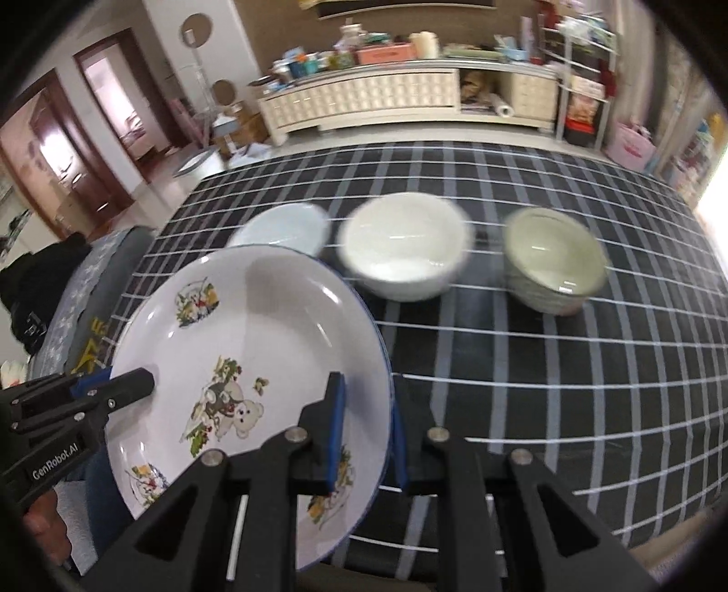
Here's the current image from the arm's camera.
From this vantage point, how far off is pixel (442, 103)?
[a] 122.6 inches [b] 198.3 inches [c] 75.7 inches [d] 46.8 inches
[d] 46.8 inches
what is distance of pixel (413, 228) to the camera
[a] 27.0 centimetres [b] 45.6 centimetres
[a] 27.0 centimetres
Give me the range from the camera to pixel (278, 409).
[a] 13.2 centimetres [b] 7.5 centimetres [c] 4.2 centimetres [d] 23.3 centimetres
[a] 13.2 centimetres
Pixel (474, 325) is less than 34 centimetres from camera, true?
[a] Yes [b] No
[a] Yes
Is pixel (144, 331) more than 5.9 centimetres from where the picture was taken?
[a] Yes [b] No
[a] Yes
